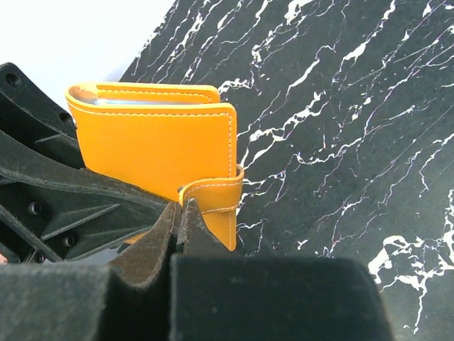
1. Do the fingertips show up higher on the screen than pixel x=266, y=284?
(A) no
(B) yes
B
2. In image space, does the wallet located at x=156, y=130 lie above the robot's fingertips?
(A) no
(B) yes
B
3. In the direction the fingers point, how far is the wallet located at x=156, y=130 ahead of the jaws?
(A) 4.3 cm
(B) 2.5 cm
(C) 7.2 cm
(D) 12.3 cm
B
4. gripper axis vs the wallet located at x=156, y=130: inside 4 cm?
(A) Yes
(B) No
A
